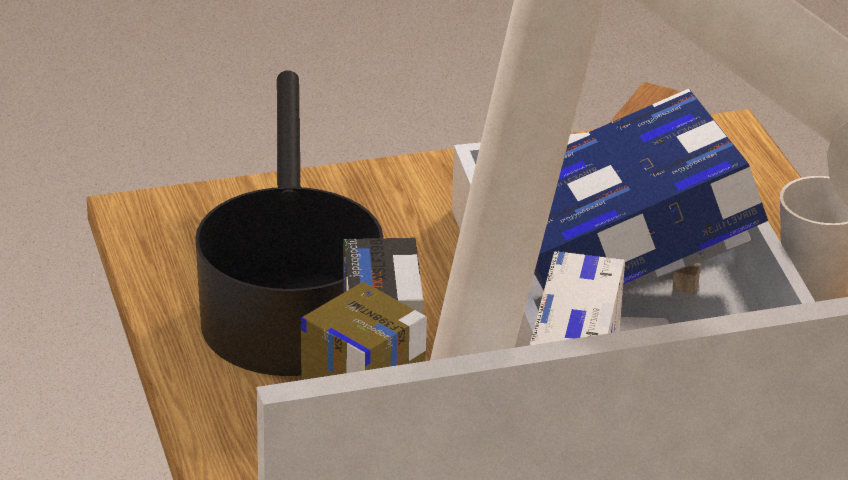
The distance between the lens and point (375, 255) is 2.18 m.
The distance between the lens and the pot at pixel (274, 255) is 2.45 m.
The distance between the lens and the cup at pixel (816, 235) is 2.37 m.
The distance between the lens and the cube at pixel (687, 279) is 2.44 m.
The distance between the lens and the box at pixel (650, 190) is 2.29 m.
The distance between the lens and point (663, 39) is 4.57 m.
